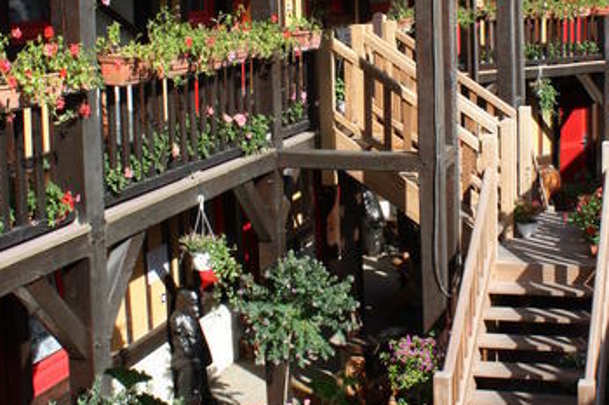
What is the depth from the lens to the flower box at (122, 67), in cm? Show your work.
Edge pixels: (100, 70), (140, 70)
Real size across the view ≈ 29.5 cm
Apparent size = 140 - 100 = 40 px
Focal length ≈ 1120 px
Distance = focal length · real size / apparent size = 1120 · 29.5 / 40 = 826.0 cm
